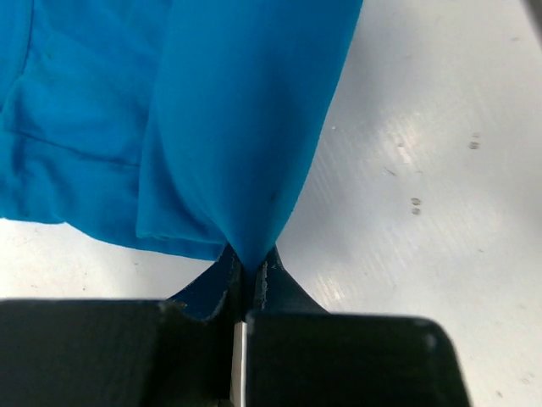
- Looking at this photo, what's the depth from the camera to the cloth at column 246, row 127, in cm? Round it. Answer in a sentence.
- From the lens, the cloth at column 246, row 127 is about 13 centimeters away.
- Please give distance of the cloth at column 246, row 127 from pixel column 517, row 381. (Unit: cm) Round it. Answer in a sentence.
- From the cloth at column 246, row 127 to pixel column 517, row 381 it is 20 centimeters.
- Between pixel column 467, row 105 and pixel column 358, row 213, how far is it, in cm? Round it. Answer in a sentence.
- From pixel column 358, row 213 to pixel column 467, row 105 it is 8 centimeters.
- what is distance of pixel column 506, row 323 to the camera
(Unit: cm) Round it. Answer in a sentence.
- Pixel column 506, row 323 is at a depth of 18 centimeters.
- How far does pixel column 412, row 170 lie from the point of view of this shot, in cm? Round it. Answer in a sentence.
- From the lens, pixel column 412, row 170 is about 17 centimeters away.
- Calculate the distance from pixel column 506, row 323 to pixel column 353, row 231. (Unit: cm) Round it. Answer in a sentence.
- The estimated distance from pixel column 353, row 231 to pixel column 506, row 323 is 10 centimeters.
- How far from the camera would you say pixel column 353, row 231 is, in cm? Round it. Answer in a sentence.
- Pixel column 353, row 231 sits 18 centimeters from the camera.
